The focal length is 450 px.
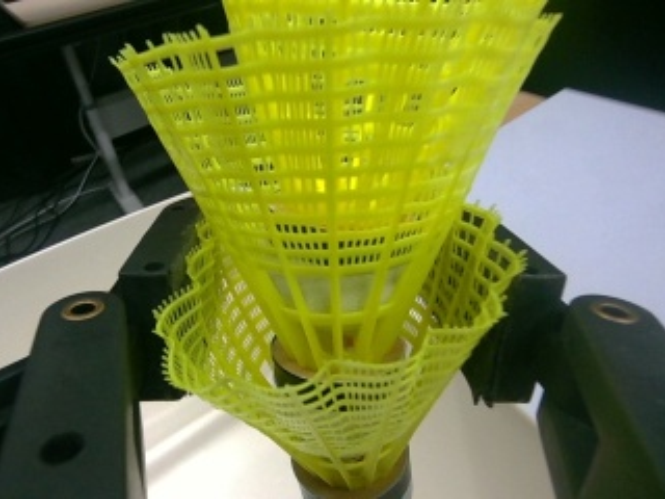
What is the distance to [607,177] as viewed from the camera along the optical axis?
487mm

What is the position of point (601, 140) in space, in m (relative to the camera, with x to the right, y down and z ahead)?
(0.304, -0.124, 0.542)

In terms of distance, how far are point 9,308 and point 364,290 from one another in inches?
7.95

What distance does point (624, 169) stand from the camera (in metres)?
0.496

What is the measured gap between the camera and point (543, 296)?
0.086 metres

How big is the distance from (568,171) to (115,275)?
18.08 inches

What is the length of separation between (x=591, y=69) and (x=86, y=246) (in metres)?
0.927

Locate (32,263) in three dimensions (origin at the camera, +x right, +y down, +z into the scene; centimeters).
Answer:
(-14.1, 0.6, 19.8)

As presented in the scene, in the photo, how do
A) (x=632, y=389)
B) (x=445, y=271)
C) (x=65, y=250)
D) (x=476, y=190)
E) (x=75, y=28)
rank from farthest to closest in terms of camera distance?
1. (x=75, y=28)
2. (x=476, y=190)
3. (x=65, y=250)
4. (x=445, y=271)
5. (x=632, y=389)

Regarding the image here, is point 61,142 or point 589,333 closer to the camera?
point 589,333

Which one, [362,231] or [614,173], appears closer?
[362,231]

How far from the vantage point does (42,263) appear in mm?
201

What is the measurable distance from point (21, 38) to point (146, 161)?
3.572 feet

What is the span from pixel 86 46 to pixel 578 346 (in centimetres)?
167.5

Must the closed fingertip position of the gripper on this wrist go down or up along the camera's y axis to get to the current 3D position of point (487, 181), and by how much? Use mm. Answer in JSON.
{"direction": "up", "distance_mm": 66}

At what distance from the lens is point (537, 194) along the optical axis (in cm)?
46.9

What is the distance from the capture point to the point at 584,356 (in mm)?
73

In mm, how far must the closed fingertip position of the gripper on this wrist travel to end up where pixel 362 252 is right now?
37

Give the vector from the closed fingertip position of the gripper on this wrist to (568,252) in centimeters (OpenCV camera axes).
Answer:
(20.5, 0.7, 29.6)

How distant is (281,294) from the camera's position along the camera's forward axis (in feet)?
0.261

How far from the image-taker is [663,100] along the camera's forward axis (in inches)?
30.32

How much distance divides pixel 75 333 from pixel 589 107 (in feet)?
2.242

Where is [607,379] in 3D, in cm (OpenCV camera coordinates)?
(3.8, 1.8, 6.6)

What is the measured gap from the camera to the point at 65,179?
1653mm

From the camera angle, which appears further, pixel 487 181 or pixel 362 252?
pixel 487 181

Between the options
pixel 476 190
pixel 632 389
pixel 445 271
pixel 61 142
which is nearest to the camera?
pixel 632 389

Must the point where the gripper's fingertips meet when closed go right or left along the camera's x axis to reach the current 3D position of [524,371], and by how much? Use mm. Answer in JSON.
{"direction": "right", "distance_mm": 43}
